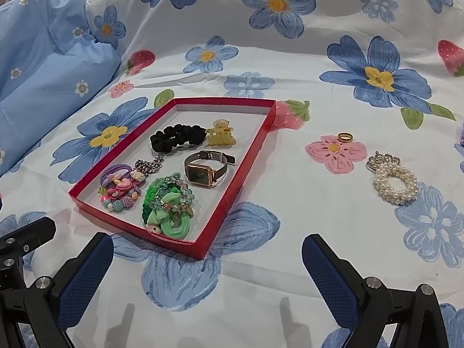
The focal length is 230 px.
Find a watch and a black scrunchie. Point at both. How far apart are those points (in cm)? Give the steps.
Watch: pixel (200, 174), depth ≈ 26.3 cm
Black scrunchie: pixel (167, 140), depth ≈ 33.5 cm
Difference across the image ≈ 7.2 cm
Depth difference = 33.5 - 26.3 = 7.2 cm
Distance = √(difference across the image² + depth difference²) = √(7.2² + 7.2²) = 10.2 cm
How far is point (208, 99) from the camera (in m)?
0.416
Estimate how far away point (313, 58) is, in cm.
44.5
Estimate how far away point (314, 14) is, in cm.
40.0
